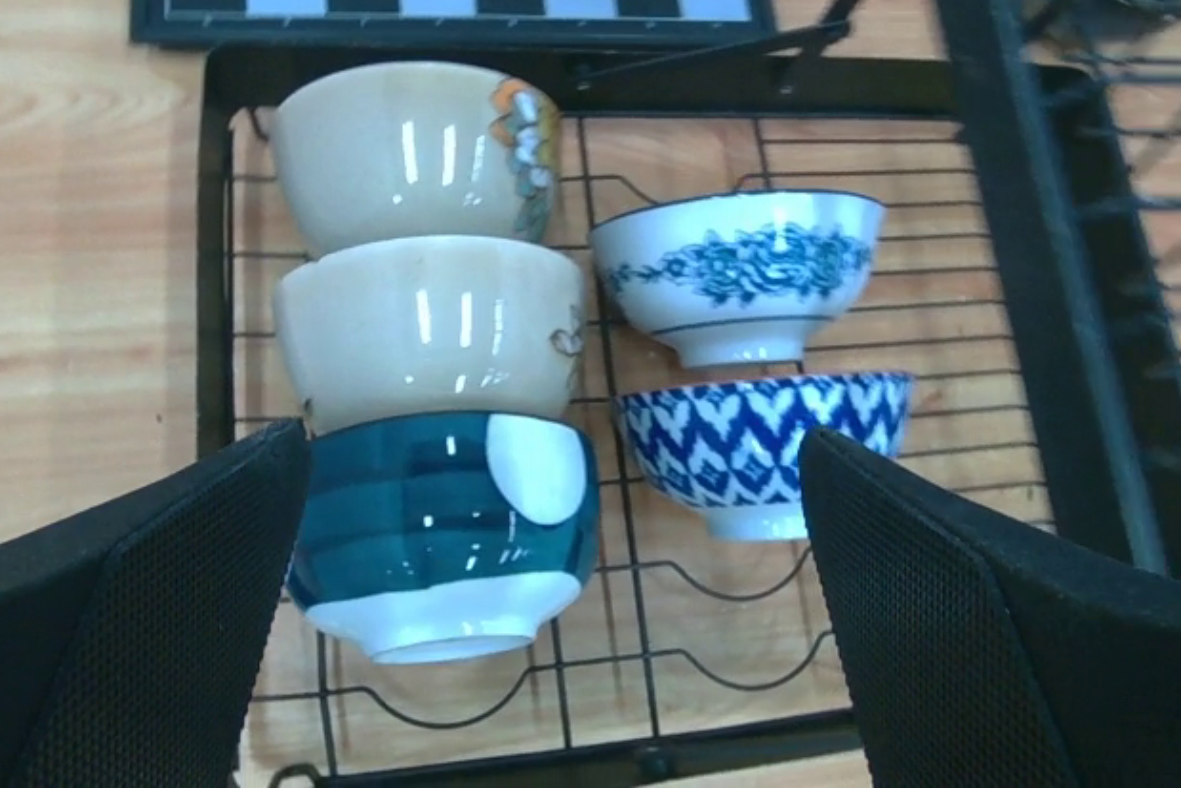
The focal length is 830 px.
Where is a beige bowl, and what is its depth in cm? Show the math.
Location: (428, 325)
Edges: (280, 342), (580, 320)
Apparent span = √((580 − 280)² + (342 − 320)²) = 301 px
Actual span ≈ 10.2 cm
Depth = focal length × actual span ÷ apparent span = 830 × 10.2 ÷ 301 = 28.1 cm
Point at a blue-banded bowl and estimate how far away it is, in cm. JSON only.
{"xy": [714, 434], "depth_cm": 27.9}
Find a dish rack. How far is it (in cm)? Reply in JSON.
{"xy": [1046, 325], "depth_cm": 14.9}
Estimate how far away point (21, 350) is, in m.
0.347
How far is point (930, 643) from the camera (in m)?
0.098
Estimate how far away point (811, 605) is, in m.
0.371
